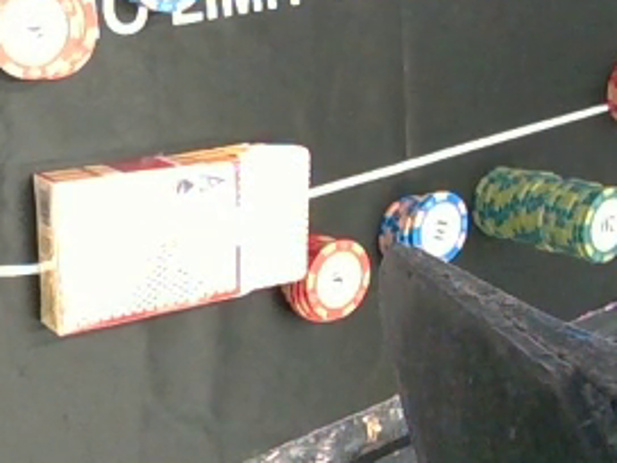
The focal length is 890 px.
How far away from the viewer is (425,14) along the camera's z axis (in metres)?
0.476

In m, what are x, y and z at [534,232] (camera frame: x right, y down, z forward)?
(0.118, -0.001, 0.511)

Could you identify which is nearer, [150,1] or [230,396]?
[150,1]

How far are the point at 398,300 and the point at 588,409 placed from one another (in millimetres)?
52

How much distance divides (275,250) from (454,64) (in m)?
0.156

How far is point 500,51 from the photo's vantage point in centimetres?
51.9

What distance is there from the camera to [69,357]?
15.19 inches

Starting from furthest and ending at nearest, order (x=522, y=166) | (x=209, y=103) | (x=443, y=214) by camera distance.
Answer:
(x=522, y=166) → (x=443, y=214) → (x=209, y=103)

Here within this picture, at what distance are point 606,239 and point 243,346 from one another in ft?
0.650

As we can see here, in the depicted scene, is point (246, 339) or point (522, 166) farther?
point (522, 166)

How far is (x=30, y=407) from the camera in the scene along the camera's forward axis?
379 millimetres

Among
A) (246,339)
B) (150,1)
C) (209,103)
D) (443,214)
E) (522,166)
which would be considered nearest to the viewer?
(150,1)

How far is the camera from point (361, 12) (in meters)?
0.449

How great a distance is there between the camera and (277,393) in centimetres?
46.9

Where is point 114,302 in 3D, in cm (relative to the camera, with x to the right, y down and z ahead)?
(-8.1, 3.0, 36.9)

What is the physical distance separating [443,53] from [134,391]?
24.0cm

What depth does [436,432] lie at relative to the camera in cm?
12.8

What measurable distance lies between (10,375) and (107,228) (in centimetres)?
7.8

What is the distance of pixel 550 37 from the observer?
0.543 meters

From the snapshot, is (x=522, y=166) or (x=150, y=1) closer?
(x=150, y=1)

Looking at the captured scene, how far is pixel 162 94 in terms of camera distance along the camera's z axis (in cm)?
38.6

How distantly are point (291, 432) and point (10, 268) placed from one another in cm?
18.8

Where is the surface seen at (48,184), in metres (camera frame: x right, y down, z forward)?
(-0.104, -0.018, 0.346)
